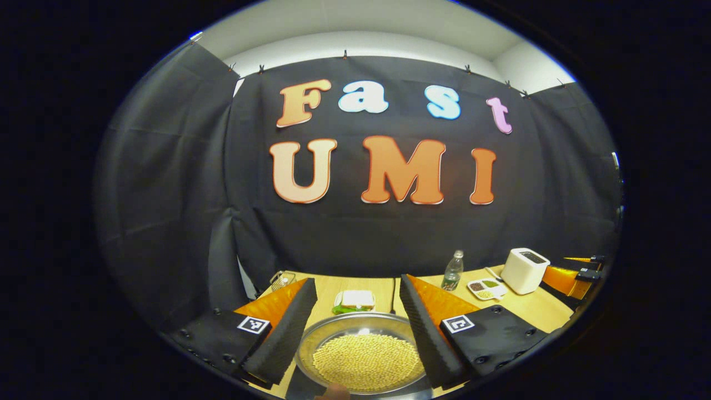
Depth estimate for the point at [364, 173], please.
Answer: 74.8 cm
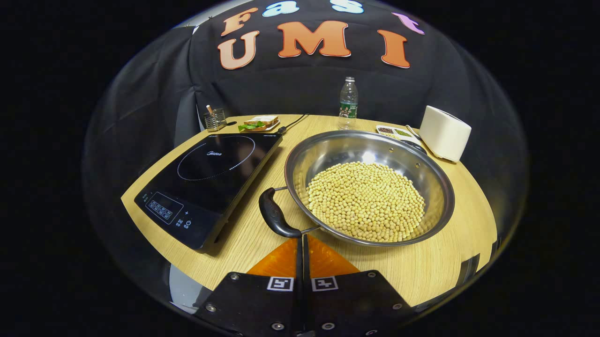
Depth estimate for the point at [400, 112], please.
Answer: 58.4 cm
